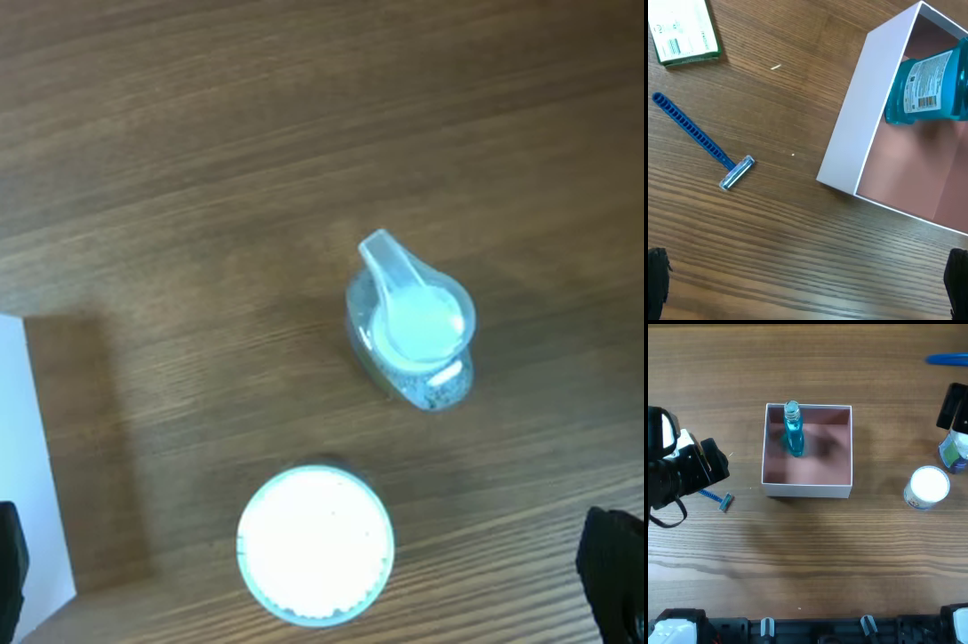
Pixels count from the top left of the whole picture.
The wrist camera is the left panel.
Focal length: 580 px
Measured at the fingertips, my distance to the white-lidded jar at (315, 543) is 223 millimeters.
